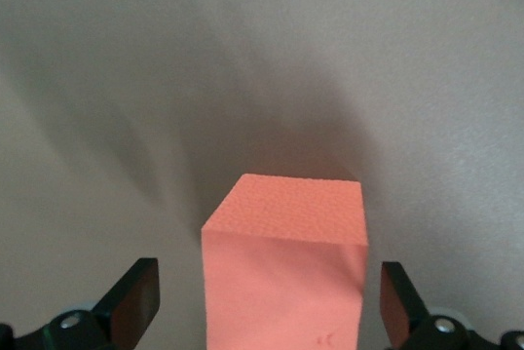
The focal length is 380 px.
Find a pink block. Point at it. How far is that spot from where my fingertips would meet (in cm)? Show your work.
Where the fingertips would meet: at (270, 281), depth: about 16.4 cm
Pink block: at (285, 239), depth: about 13.4 cm
Forward = object depth - fingertip depth = 13.4 - 16.4 = -3.0 cm
Right of the fingertips: about 0.7 cm
Down from the fingertips: about -2.7 cm
Total distance = sqrt(forward^2 + right^2 + down^2) = sqrt((-3.0)^2 + 0.7^2 + (-2.7)^2) = 4.1 cm
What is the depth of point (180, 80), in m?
0.185
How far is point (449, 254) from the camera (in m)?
0.189
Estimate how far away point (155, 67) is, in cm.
18.6
